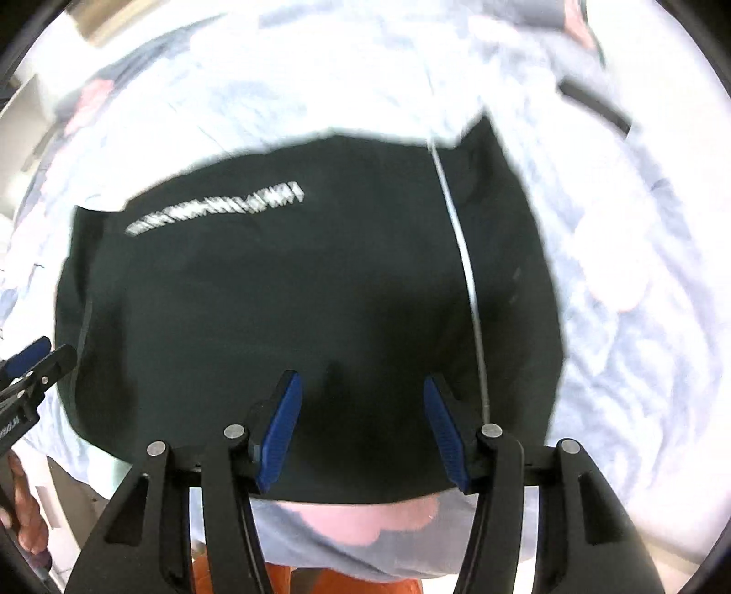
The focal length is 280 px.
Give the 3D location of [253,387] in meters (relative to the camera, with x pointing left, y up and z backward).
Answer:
(0.085, -0.064, -0.197)

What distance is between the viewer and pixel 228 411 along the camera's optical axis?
0.19m

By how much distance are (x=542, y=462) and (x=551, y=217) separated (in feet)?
1.03

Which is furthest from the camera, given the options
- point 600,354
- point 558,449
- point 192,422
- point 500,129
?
point 500,129

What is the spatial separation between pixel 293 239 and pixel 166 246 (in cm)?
12.8

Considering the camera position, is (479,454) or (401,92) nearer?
(479,454)

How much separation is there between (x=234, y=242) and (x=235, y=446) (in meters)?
0.19

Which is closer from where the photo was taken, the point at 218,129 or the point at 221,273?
the point at 221,273

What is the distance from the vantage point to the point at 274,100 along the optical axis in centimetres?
34.9

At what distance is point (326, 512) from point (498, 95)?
60.1cm

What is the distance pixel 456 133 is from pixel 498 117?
9.1 centimetres

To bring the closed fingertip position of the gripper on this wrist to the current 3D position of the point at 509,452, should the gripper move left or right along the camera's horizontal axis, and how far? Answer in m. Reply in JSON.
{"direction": "right", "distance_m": 0.042}

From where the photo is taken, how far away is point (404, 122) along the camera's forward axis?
32.6cm

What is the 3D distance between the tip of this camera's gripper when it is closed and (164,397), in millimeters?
189

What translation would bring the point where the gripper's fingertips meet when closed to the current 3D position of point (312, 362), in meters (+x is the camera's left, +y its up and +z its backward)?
(0.040, -0.007, -0.075)

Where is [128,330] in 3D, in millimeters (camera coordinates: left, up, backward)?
(226, -26, -198)

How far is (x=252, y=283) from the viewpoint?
214 mm

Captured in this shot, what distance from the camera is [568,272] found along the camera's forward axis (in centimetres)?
26.2

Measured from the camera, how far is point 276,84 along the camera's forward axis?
35.9cm

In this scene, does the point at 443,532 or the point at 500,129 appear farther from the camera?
the point at 500,129

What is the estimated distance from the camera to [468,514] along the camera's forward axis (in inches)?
7.74

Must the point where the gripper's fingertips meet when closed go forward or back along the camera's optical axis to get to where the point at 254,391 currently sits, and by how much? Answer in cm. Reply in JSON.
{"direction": "forward", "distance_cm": 6.7}

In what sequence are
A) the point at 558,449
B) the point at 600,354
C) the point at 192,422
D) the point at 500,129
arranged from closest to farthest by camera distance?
the point at 558,449 < the point at 192,422 < the point at 600,354 < the point at 500,129

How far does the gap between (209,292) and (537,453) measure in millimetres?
241

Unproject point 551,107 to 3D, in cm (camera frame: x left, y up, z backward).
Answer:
(-33.5, 35.2, -32.3)

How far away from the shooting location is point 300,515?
193 millimetres

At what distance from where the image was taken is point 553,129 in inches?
12.09
